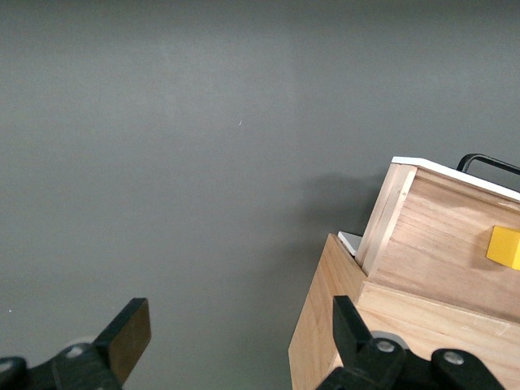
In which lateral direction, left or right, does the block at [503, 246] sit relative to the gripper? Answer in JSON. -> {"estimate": "right"}
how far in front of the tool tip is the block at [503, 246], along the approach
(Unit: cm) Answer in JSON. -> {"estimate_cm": 27.5}
